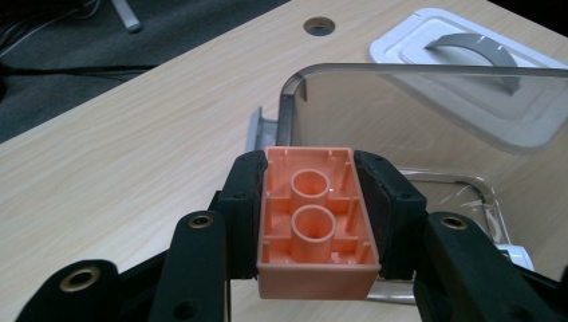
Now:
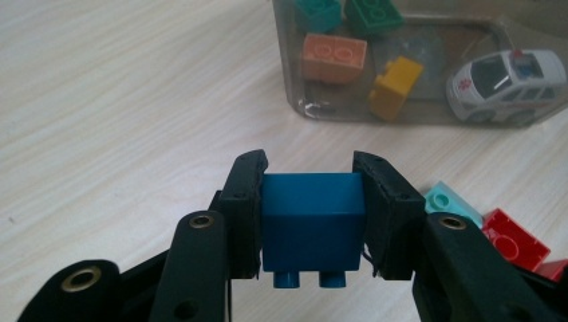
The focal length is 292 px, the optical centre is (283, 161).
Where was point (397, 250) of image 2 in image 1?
on the gripper
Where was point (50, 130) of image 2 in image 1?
hidden
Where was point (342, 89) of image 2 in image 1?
hidden
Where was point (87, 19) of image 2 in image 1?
[126, 162]
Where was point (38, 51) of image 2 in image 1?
[84, 197]
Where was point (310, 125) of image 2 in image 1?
hidden
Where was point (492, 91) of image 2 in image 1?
hidden
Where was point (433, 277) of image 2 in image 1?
on the gripper
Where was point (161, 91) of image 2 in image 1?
hidden
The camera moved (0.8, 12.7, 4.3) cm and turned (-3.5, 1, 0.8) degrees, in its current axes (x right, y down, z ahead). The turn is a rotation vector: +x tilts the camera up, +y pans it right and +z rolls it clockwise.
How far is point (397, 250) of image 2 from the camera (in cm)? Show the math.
Same point in image 1: it moves with the camera, so can't triangulate
Depth ≈ 7.7 cm
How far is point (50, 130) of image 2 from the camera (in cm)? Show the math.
Same point in image 1: hidden, so can't triangulate
Depth ≈ 23.1 cm
